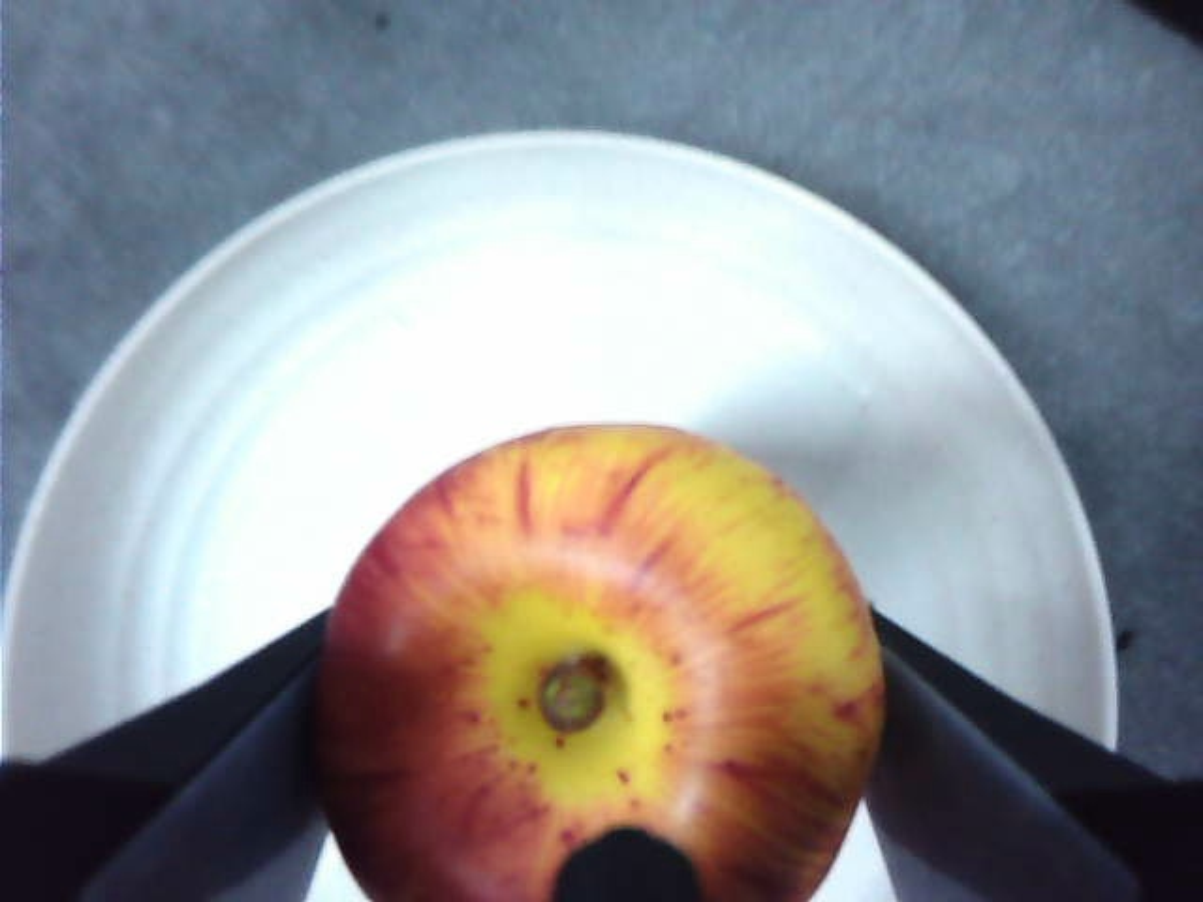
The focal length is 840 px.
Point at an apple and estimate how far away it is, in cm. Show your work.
Location: (604, 630)
Opposite edges: (322, 663), (878, 663)
Size in pixels = 878 - 322 = 556 px
Physical size ≈ 6.4 cm
Distance = focal length · physical size / size in pixels = 840 · 6.4 / 556 = 9.7 cm
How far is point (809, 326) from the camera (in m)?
0.17
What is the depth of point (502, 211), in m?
0.18
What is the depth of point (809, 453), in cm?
17.5
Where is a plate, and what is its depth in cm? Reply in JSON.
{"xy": [461, 295], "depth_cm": 18.3}
